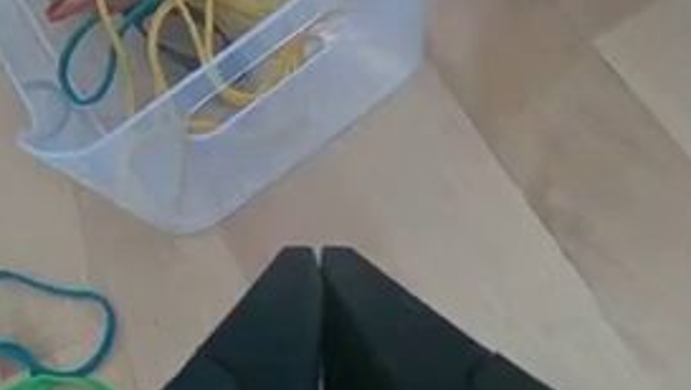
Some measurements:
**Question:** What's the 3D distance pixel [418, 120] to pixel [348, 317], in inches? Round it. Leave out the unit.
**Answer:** 8

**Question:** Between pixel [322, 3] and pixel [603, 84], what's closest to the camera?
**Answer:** pixel [322, 3]

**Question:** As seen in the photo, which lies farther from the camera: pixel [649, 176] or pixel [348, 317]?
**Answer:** pixel [649, 176]

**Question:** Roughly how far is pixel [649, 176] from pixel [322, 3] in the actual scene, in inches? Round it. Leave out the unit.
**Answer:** 4

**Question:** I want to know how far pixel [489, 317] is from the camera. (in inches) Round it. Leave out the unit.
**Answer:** 10

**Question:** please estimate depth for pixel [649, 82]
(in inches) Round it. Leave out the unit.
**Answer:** 11

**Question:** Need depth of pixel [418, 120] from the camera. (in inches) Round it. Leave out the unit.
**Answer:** 11

